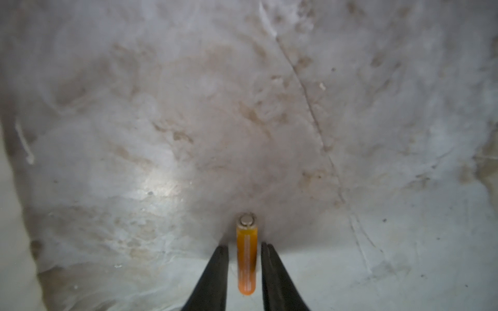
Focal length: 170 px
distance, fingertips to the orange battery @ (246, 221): 2.3cm
